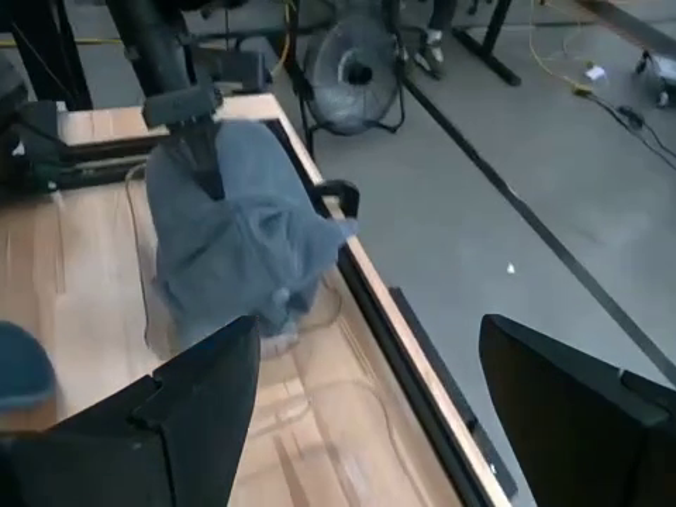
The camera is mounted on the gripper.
- Nearer to camera: pixel column 375, row 348, or pixel column 195, row 337?
= pixel column 195, row 337
- closer one? pixel column 135, row 352 / pixel column 302, row 114
= pixel column 135, row 352
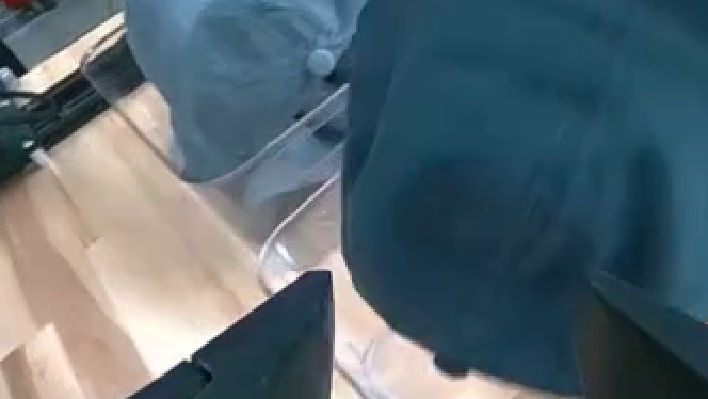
- Nearer to camera: pixel column 52, row 7, or pixel column 338, row 248?
= pixel column 338, row 248
- closer one? pixel column 75, row 293 / pixel column 227, row 350
= pixel column 227, row 350
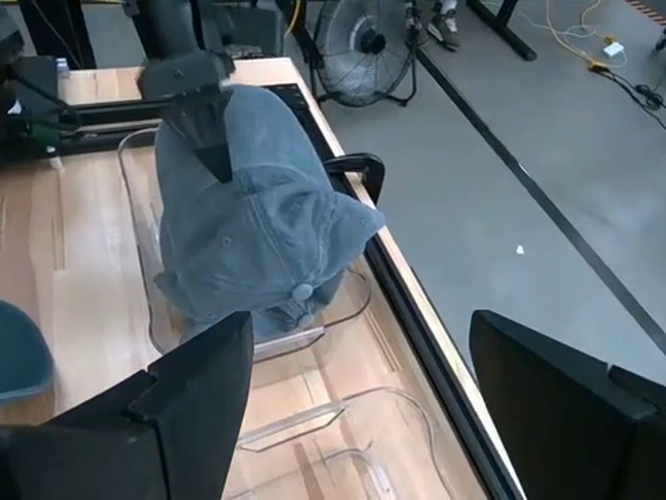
- Nearer to camera: pixel column 239, row 115, or pixel column 555, row 454?
= pixel column 555, row 454
- closer one? pixel column 410, row 164 / pixel column 425, row 321
= pixel column 425, row 321
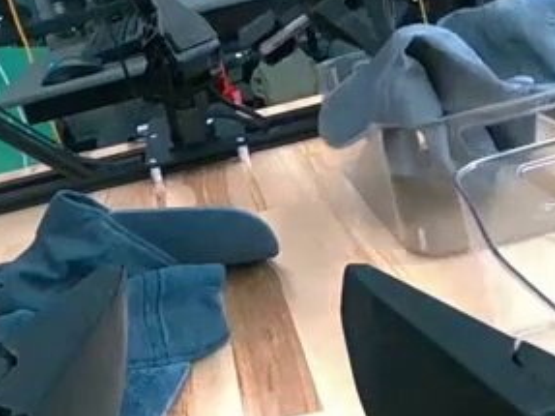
- Nearer to camera: pixel column 358, row 22, or pixel column 47, row 111?
= pixel column 358, row 22
- closer one? pixel column 66, row 122 / pixel column 300, row 33
= pixel column 300, row 33
